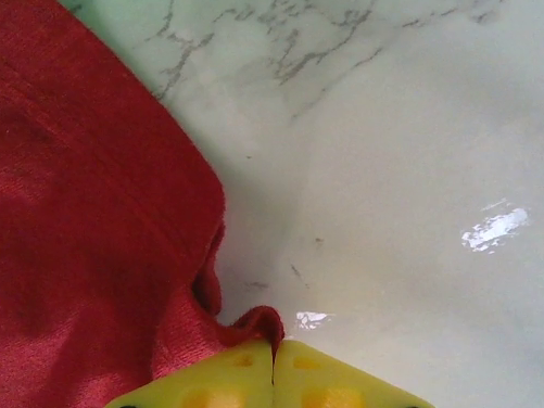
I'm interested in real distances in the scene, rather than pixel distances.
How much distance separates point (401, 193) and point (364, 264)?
19mm

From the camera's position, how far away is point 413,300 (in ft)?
0.338

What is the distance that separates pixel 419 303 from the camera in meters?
0.103

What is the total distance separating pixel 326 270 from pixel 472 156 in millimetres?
42

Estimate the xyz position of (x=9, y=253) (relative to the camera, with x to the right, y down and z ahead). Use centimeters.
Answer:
(-6.7, 1.3, 10.9)

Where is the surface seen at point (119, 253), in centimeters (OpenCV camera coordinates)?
(-3.8, 1.2, 10.6)

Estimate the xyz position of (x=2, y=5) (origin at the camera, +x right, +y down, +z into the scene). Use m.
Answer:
(-0.059, -0.044, 0.093)

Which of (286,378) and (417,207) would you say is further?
(417,207)

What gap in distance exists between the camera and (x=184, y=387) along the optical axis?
70 millimetres

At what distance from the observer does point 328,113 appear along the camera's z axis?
93 millimetres

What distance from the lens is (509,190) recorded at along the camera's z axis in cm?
9.2

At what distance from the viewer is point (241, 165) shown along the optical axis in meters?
0.099

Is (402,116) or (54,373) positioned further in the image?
(54,373)

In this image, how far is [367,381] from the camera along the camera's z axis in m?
0.072

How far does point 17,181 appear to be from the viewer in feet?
0.336

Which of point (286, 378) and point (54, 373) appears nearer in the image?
point (286, 378)

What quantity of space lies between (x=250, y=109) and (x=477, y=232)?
0.058 meters

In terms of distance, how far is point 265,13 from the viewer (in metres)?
0.088

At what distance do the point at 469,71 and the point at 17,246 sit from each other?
0.114 m

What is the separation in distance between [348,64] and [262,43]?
1.9cm

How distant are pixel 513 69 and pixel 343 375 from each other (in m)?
0.068
